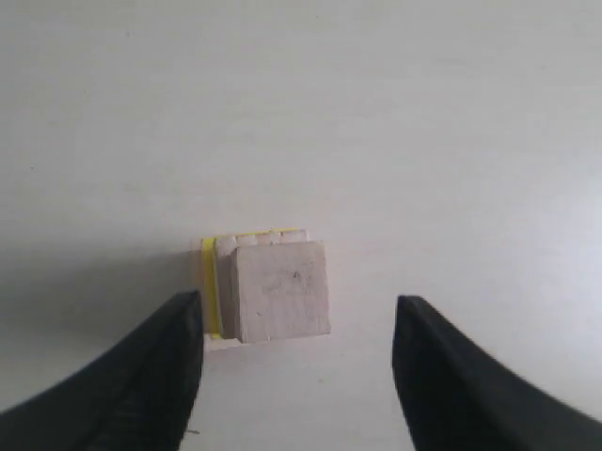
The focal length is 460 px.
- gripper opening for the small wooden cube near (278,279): 4.1 cm
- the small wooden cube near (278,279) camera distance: 19.8 cm
